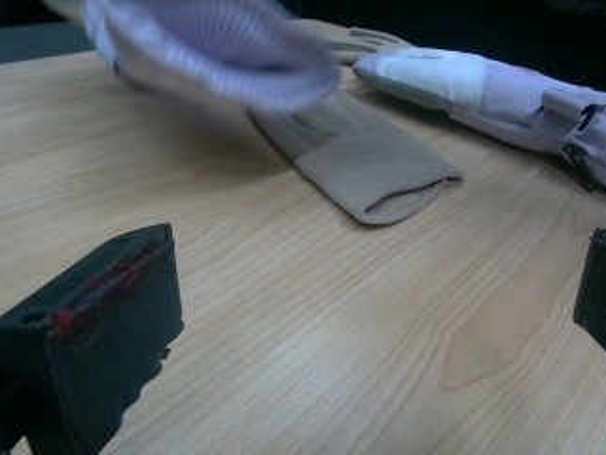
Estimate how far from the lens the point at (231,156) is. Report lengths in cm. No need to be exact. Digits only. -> 27
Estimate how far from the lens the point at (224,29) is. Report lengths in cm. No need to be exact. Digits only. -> 22
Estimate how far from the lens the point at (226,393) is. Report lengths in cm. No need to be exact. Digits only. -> 14
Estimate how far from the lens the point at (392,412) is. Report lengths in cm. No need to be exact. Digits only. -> 13
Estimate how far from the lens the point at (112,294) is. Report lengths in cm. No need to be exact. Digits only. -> 7
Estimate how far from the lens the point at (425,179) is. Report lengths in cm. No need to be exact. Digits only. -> 24
